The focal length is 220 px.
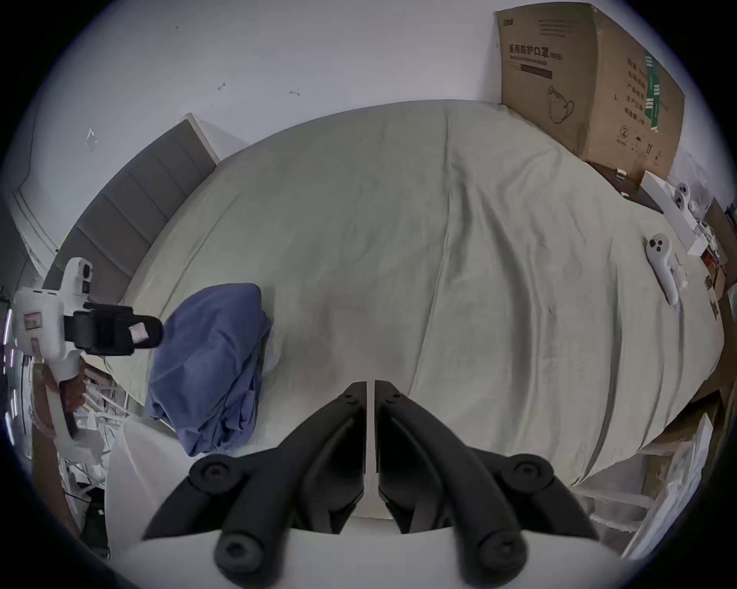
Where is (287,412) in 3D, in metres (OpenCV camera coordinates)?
(-0.075, 0.110, 0.176)

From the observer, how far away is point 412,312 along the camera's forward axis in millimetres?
203

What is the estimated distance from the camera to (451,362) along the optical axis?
0.17 meters

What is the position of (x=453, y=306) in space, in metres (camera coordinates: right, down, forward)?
(0.081, 0.011, 0.197)

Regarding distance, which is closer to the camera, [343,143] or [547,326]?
[547,326]

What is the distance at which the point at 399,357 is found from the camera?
0.604ft

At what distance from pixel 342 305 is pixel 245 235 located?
0.26 m

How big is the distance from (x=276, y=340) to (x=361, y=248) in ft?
0.48

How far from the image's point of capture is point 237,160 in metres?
0.72

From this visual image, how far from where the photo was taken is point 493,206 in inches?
9.97

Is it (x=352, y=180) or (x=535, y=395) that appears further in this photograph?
(x=352, y=180)

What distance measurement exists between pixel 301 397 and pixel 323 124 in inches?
35.24

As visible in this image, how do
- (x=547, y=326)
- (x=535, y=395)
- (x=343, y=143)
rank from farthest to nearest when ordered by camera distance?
(x=343, y=143) > (x=547, y=326) > (x=535, y=395)

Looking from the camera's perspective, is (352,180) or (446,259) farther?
(352,180)

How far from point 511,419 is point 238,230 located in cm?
48.6

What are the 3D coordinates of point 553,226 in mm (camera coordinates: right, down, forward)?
(251, -93, 217)

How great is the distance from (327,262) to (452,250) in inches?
5.82

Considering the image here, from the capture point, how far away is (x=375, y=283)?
23.0 centimetres

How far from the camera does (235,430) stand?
0.15 metres

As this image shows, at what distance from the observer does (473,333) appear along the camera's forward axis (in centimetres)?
17.9

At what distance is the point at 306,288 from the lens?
24.7cm

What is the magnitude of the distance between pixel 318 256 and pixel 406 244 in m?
0.11

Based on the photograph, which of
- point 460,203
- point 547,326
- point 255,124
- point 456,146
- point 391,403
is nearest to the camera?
point 391,403
